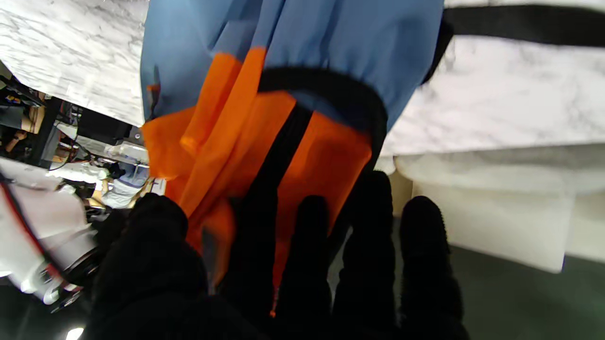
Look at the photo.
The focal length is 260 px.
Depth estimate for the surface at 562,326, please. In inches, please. The camera is 17.3 in from the surface at 562,326.
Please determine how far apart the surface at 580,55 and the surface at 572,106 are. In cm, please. ~8.8 cm
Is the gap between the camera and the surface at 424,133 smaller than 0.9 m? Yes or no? Yes.
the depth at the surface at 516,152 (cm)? It's 54.7 cm away.
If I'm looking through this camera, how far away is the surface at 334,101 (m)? Roughly 0.134 m.
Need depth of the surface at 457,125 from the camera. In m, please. About 0.364 m from the camera.
